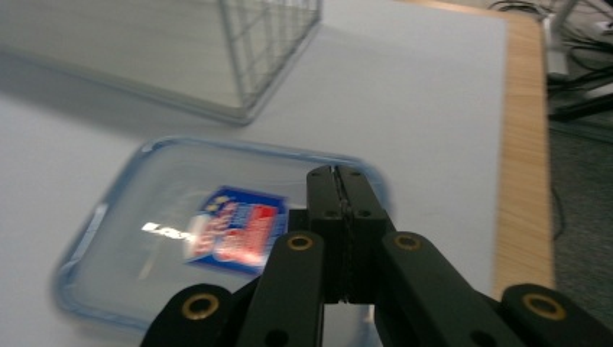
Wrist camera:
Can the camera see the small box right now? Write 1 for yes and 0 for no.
1
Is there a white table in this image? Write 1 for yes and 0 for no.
1
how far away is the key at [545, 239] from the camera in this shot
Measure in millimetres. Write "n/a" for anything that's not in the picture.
n/a
